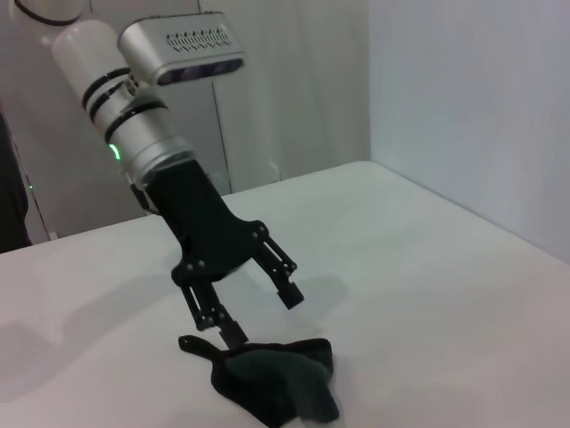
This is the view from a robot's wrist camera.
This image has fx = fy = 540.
(1) What distance is the rag seen at 277,379 from the camera at, in centimetres?
Solution: 40.6 centimetres
(2) What distance is the spot at pixel 200,139 from the camera at, in centimetres?
Solution: 208.3 centimetres
(3) What distance is the spot at pixel 360,276 from the camera at, in centimetres?
Solution: 57.1 centimetres
(4) What distance is the spot at pixel 126,108 from the camera at, in centimetres?
Solution: 39.6 centimetres
(5) What distance is the spot at pixel 25,148 from the camera at, in centimetres?
Solution: 174.2 centimetres
(6) What distance is the spot at pixel 4,55 from the camera at, in centimetres?
Solution: 161.9 centimetres
